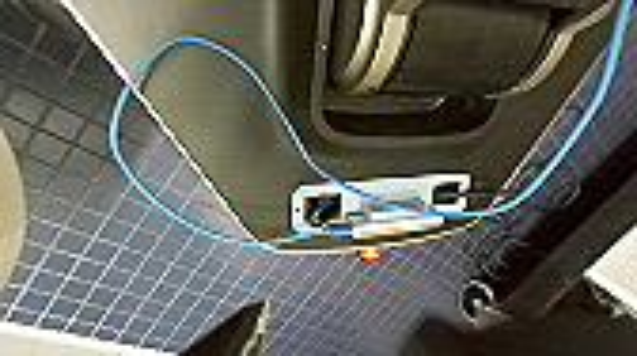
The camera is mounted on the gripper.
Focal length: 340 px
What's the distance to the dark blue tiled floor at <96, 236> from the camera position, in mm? I'd say 634 mm.
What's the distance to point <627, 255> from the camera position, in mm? I'd say 931 mm.
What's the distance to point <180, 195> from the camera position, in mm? I'd say 652 mm.
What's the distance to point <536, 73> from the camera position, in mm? I'd say 279 mm.
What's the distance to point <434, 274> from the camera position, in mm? I'd say 1042 mm.
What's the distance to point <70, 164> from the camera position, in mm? I'd say 564 mm.
